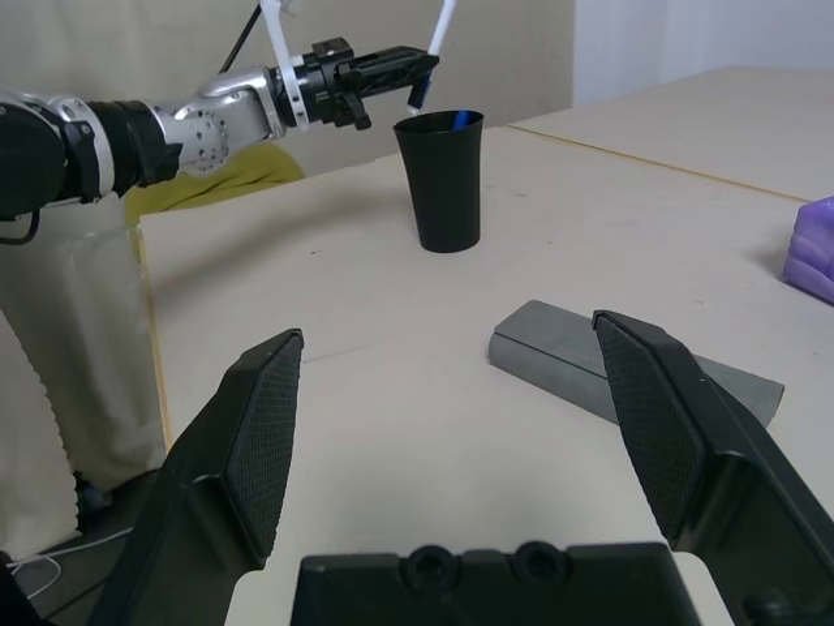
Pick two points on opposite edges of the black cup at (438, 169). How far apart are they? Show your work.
True span ≈ 13.5 cm
Endpoints: (438, 112), (438, 252)
Span in pixels = 252 − 112 = 140 px
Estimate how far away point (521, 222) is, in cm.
54.1
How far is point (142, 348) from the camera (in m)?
1.22
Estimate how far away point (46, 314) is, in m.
1.09
